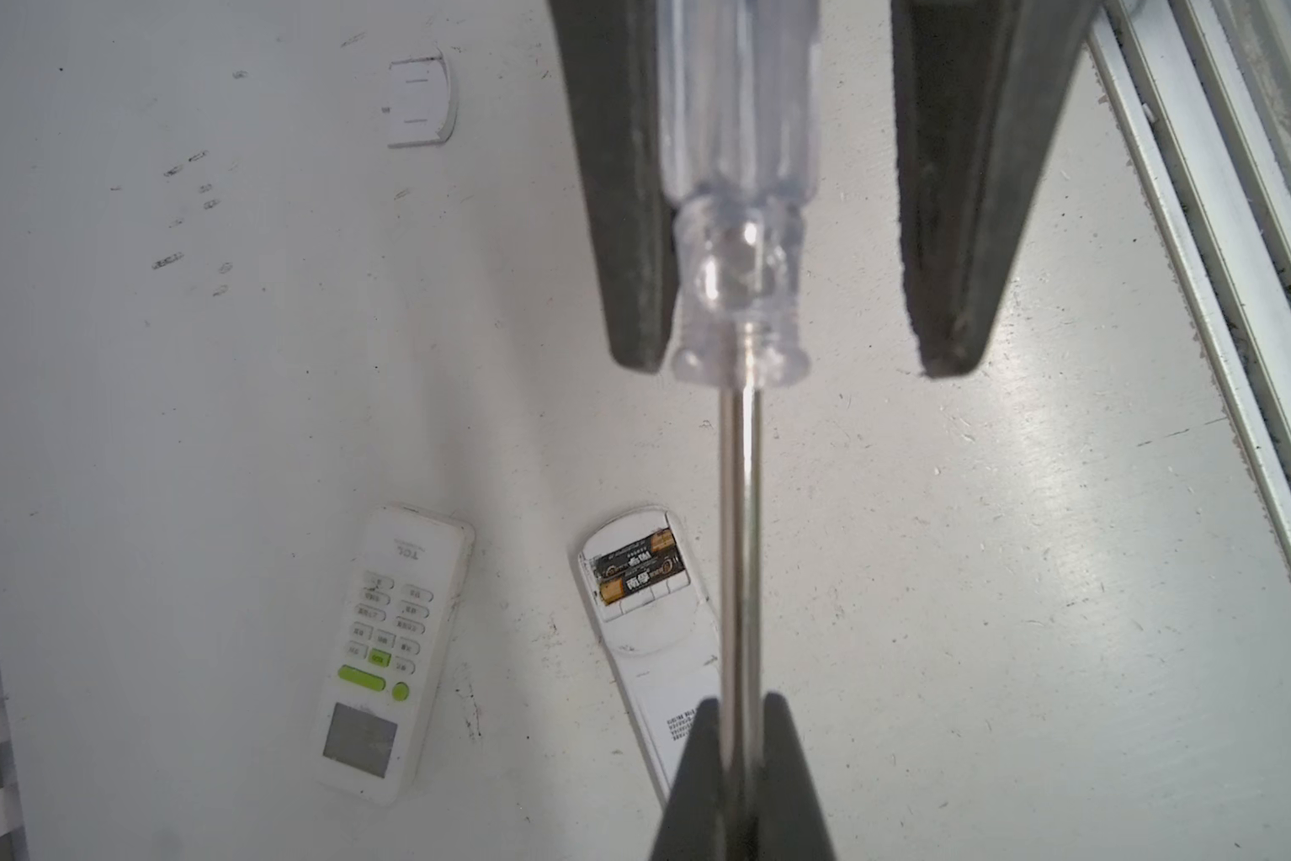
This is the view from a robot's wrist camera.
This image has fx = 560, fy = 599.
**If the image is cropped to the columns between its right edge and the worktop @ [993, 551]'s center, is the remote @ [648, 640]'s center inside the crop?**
no

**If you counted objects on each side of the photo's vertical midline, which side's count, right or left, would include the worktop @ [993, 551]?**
right

